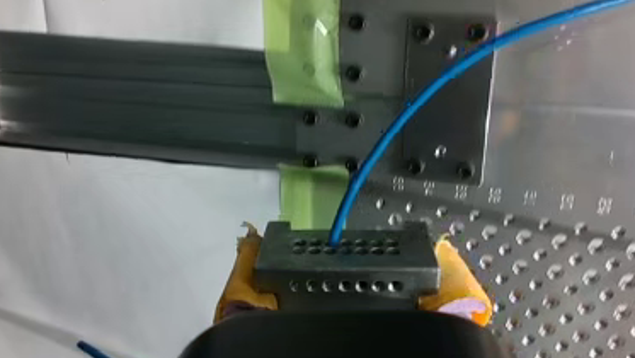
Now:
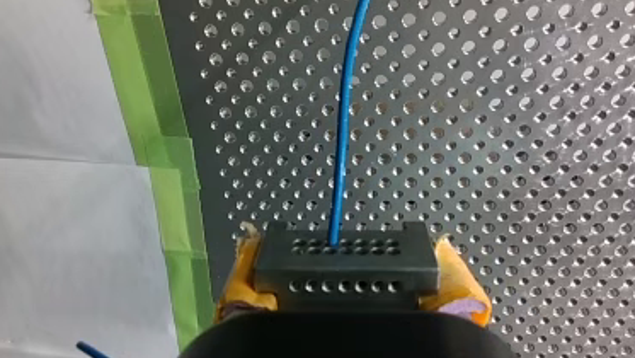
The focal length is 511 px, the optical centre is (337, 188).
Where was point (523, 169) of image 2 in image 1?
out of view
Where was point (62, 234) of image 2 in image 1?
out of view
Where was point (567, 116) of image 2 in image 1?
out of view
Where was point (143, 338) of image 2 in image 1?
out of view
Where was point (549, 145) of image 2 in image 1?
out of view
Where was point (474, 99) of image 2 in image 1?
out of view
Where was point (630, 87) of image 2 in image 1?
out of view
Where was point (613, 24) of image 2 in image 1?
out of view
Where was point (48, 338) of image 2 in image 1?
out of view
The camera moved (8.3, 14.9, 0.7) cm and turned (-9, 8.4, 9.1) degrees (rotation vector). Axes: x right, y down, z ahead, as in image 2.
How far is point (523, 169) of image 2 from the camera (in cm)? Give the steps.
Match in image 1: out of view, so can't triangulate
Depth by eye ≈ 38.0 cm
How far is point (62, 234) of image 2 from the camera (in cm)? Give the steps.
Match in image 1: out of view, so can't triangulate
Depth by eye ≈ 47.5 cm
